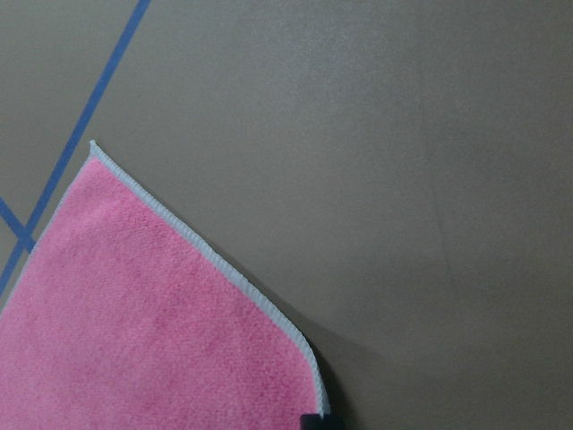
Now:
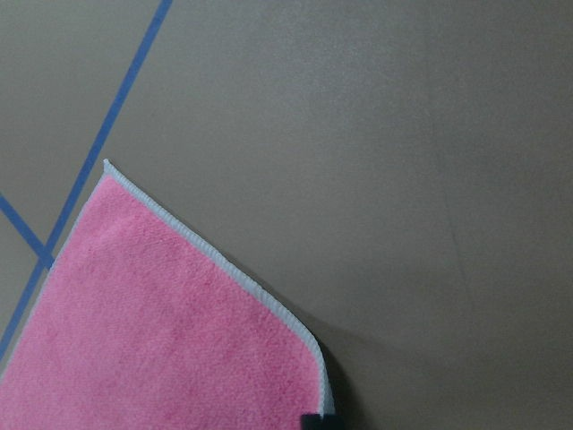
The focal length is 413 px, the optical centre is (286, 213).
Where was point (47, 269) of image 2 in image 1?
[28, 251]
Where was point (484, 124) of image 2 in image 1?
[475, 112]
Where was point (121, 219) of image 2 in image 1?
[104, 203]
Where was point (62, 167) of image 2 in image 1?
[45, 148]
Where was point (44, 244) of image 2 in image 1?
[24, 225]
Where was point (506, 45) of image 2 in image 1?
[499, 32]
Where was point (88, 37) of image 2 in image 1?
[74, 14]
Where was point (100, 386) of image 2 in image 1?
[79, 372]
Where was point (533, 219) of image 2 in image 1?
[520, 210]
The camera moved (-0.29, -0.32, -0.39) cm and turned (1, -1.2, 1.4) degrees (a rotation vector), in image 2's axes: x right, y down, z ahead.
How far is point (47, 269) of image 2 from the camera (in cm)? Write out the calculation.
Same point in image 1: (28, 251)
Lens distortion: small
Corrected for the turn = (28, 251) rotated by (-1, 1.2, -1.4) degrees = (40, 264)
Shift in x = 40 - 47 = -7 px, too small to triangulate
Depth by eye ≈ 30.2 cm
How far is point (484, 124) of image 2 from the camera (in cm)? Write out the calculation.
Same point in image 1: (475, 112)
Lens distortion: small
Corrected for the turn = (475, 112) rotated by (-1, 1.2, -1.4) degrees = (482, 114)
Shift in y = 114 - 124 = -10 px
Pixels from centre = 114 - 213 = -99 px
Depth = (focal length * move down - pixels from centre * move ahead) / shift = (413 * (-0.32) - (-99) * (-0.39)) / (-10) = (-132.16 - 38.61) / (-10) = -170.77 / (-10) = 17.1 cm
